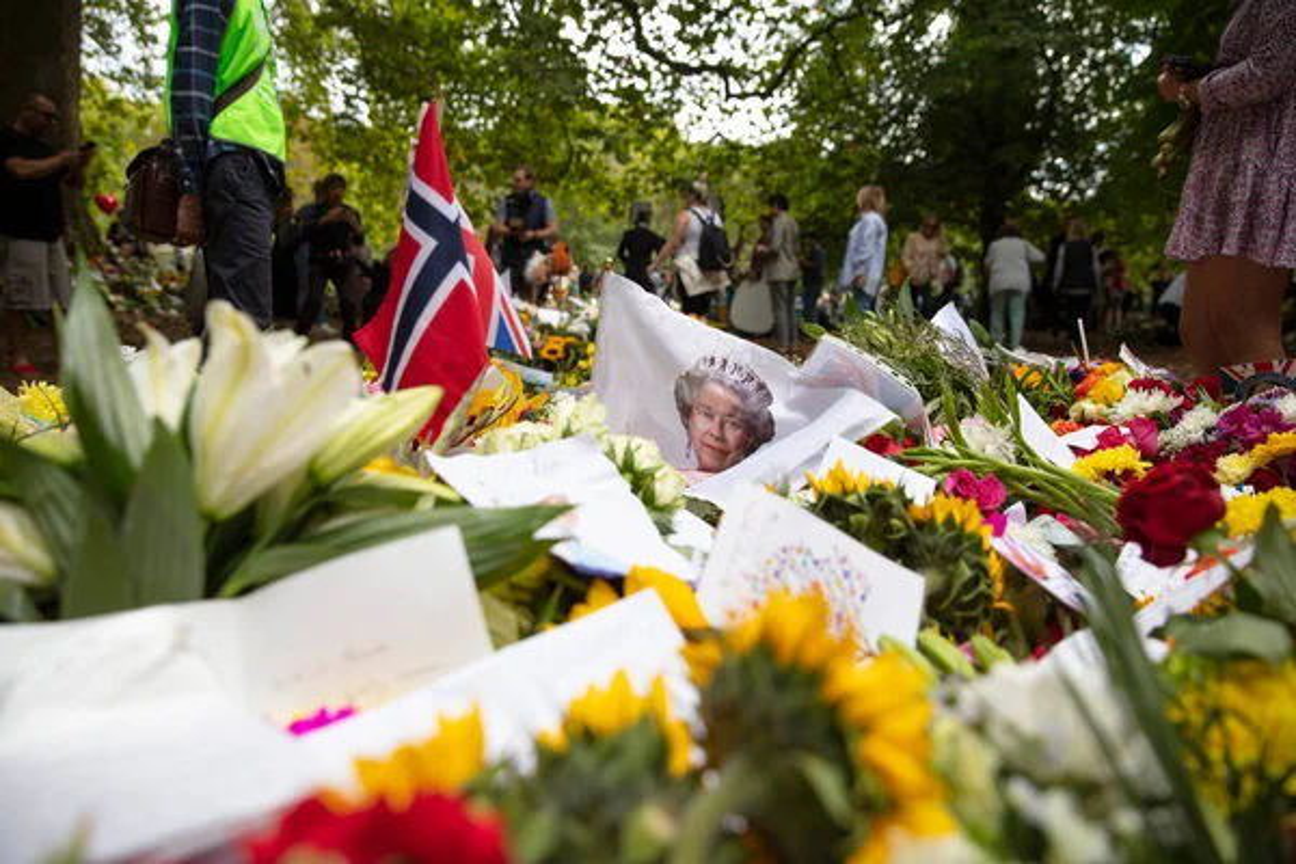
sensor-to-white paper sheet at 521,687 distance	72.2 cm.
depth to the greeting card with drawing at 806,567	84.4 cm.
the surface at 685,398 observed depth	139.9 cm.
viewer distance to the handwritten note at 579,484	97.9 cm.
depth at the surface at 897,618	81.3 cm.
